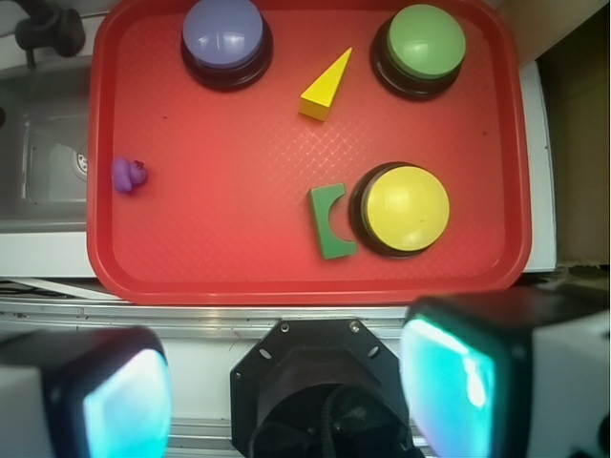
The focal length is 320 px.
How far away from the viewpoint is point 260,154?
293mm

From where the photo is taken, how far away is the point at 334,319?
0.896 ft

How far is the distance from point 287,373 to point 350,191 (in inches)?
6.50

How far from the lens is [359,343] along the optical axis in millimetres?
262

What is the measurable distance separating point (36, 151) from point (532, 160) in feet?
1.774

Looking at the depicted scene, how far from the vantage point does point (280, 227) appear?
29.0cm

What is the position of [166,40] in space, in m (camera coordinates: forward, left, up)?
(0.297, 0.122, 0.190)

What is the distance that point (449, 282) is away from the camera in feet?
0.935

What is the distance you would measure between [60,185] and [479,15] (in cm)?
49.1

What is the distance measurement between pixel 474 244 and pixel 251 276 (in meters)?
0.209

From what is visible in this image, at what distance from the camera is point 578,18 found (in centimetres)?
20.8

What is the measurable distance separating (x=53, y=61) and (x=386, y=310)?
0.417 m

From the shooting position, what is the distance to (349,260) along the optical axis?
28.8 centimetres

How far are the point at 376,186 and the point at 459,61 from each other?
137mm

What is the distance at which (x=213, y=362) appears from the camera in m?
0.284

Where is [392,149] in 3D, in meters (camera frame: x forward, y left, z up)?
(0.292, -0.096, 0.079)

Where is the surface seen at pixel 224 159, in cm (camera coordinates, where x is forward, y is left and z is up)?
(29.3, 6.1, 6.9)

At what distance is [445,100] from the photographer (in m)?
0.294
